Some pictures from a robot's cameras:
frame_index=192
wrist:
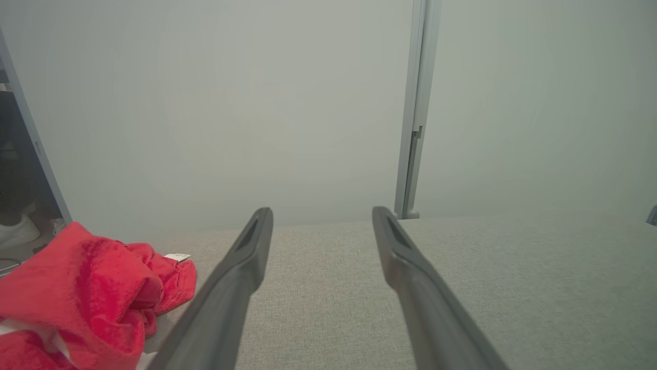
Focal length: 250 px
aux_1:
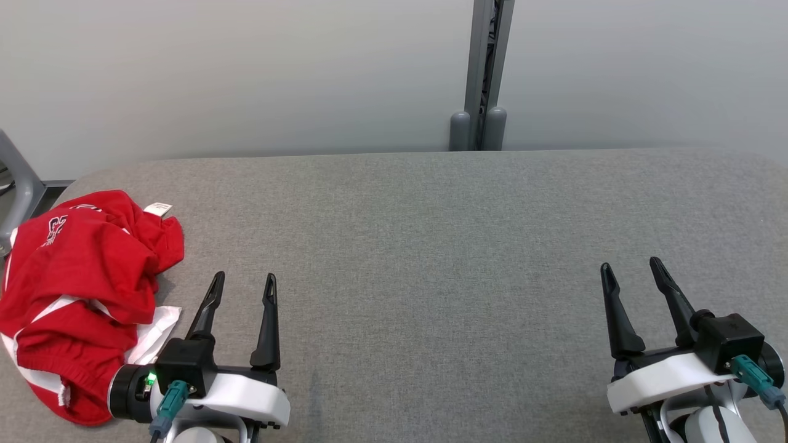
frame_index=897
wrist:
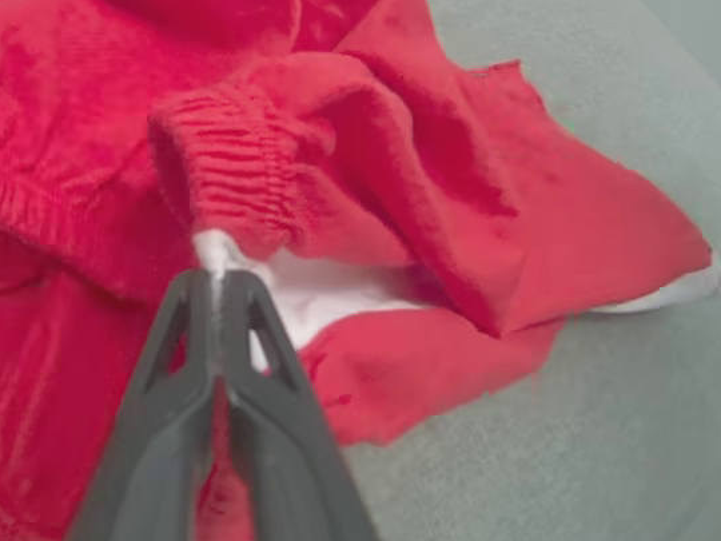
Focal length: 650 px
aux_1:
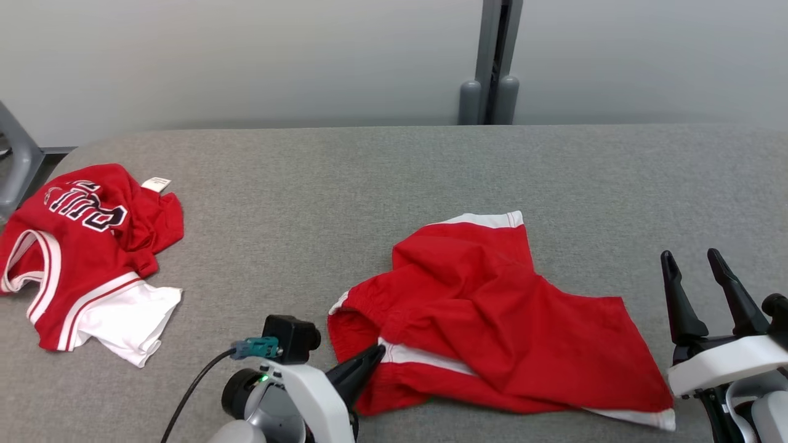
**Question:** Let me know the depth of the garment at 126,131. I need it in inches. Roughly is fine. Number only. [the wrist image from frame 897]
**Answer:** 6

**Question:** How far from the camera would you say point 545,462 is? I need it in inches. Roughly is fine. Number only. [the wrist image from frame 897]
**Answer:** 10

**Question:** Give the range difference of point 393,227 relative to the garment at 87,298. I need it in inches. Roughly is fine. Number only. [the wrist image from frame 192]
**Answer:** -4

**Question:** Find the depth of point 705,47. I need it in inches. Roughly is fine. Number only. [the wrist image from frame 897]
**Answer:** 41

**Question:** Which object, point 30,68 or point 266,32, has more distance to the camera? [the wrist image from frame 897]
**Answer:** point 266,32

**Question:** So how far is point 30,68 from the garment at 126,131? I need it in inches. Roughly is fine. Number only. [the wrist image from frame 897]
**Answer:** 1

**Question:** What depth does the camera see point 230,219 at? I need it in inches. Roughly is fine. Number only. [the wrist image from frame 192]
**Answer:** 29

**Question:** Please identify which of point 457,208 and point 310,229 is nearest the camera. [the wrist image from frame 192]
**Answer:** point 310,229

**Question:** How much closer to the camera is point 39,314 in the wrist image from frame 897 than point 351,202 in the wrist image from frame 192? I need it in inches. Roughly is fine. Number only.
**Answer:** 24

